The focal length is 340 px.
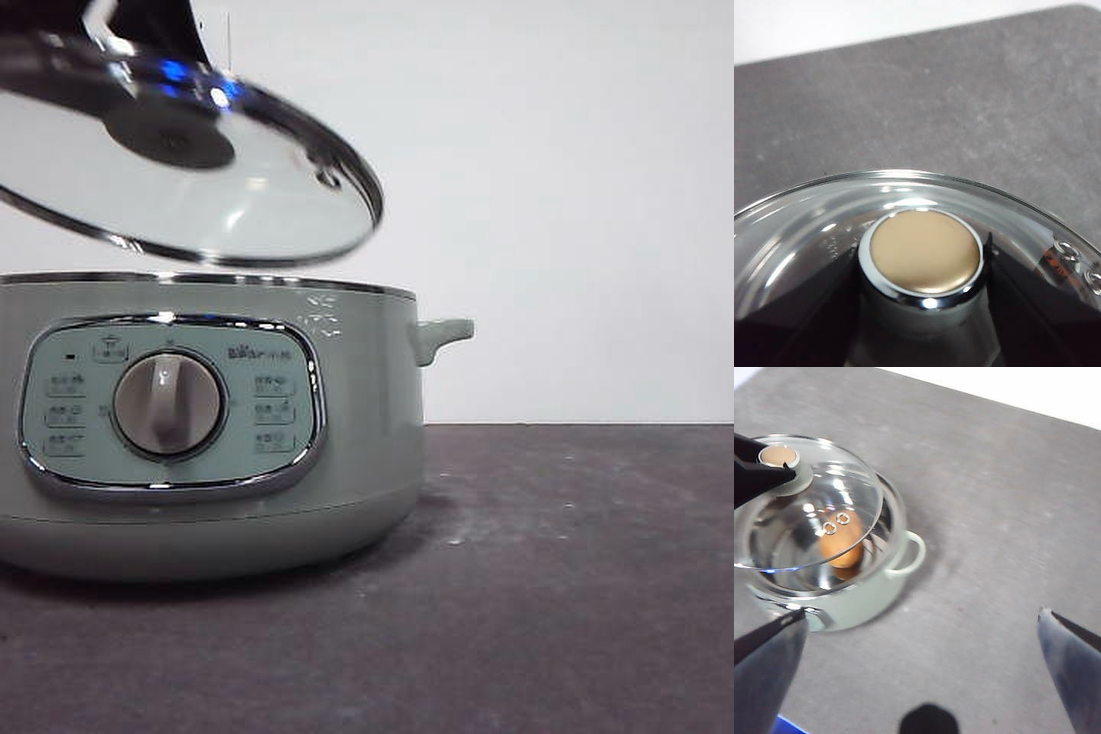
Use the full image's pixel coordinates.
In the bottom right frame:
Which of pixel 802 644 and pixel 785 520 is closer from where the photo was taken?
pixel 802 644

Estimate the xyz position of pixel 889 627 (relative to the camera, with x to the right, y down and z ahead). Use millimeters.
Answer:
(-44, 120, 541)

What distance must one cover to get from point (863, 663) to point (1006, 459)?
0.49m

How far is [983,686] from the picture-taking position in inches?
19.23

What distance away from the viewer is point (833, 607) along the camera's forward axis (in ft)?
1.47

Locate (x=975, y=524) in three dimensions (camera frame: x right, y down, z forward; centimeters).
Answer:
(10.7, -4.7, 63.3)

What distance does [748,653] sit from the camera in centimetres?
9.2

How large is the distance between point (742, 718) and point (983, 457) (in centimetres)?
70.0

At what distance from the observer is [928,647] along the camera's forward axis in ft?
1.71

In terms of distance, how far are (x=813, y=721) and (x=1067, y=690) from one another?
1.487ft

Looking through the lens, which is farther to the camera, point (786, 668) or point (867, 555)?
point (867, 555)

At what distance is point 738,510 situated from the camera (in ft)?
1.61

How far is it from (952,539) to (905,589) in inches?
5.07

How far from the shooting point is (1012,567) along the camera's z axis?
1.914ft

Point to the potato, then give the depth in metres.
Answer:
(841,545), 0.506 metres

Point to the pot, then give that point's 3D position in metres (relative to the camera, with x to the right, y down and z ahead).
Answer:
(880, 589), at (-0.050, 0.052, 0.468)

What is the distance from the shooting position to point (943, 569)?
1.932ft

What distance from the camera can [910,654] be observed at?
1.695 ft

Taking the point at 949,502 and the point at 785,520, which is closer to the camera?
the point at 785,520
